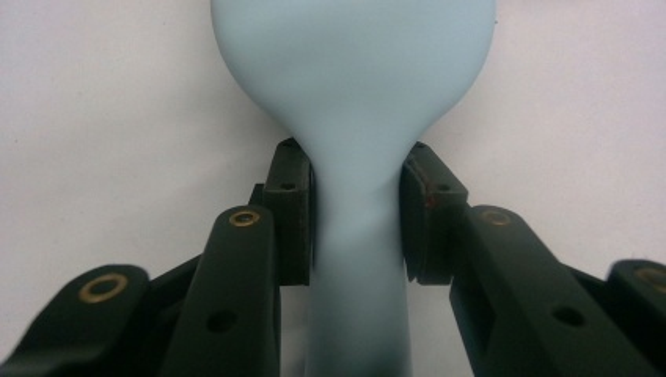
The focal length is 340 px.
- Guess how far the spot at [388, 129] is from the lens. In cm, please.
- 8.5 centimeters
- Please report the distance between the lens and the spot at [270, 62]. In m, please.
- 0.077 meters
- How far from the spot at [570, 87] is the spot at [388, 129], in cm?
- 7.9 centimeters
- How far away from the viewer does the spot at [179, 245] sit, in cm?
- 10.8 centimeters
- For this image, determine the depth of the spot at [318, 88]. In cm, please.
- 8.0 centimeters
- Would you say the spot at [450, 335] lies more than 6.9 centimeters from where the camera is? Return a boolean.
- true
